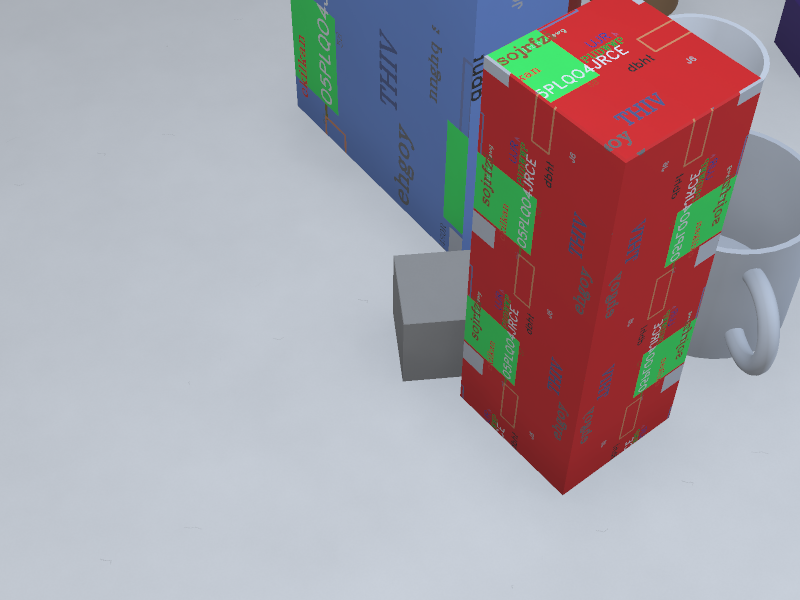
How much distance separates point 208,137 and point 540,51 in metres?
0.329

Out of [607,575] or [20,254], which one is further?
[20,254]

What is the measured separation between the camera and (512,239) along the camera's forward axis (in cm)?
52.7

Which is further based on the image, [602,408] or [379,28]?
[379,28]

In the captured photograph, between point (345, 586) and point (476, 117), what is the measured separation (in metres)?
0.229

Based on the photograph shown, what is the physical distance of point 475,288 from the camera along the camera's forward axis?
1.878ft

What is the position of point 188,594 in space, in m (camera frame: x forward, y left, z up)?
(0.568, 0.093, -0.130)

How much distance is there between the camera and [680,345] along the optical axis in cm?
58.2

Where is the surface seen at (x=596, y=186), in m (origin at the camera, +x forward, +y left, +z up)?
(0.462, -0.071, 0.041)

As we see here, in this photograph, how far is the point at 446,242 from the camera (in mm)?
698

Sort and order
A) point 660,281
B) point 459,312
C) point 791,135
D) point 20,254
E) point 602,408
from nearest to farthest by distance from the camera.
point 660,281
point 602,408
point 459,312
point 20,254
point 791,135

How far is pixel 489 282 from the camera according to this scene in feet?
1.836

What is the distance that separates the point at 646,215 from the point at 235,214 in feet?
1.005

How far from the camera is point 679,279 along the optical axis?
0.535 metres

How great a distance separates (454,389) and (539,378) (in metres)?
0.085

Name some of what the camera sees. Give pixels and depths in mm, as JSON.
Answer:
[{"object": "block", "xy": [430, 313], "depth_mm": 616}]

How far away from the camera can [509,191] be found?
51.1cm

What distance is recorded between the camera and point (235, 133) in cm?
76.6
